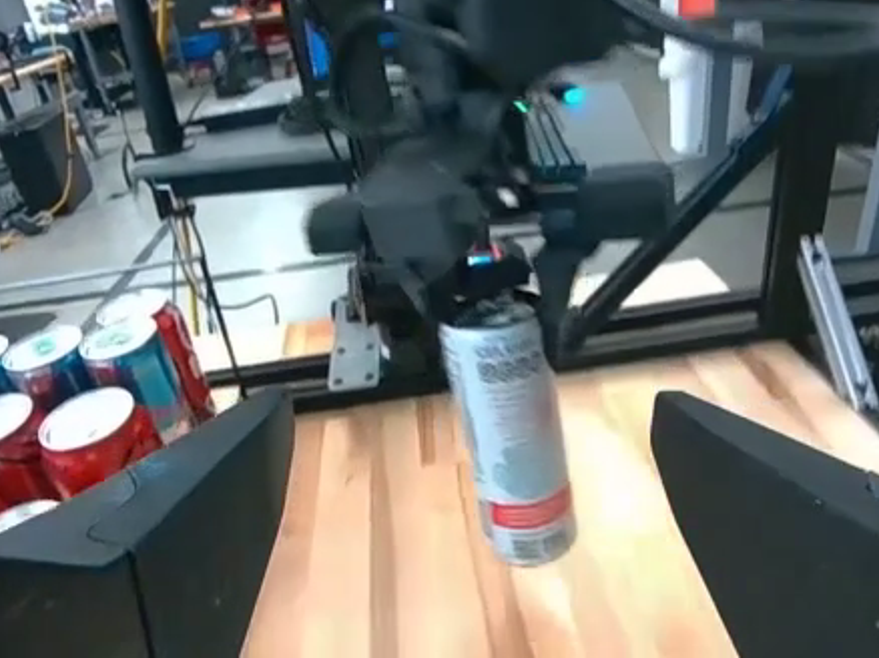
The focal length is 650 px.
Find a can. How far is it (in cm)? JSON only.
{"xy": [508, 418], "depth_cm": 34.2}
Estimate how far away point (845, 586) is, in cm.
6.5
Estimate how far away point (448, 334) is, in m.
0.344
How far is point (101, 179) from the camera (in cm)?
451.0
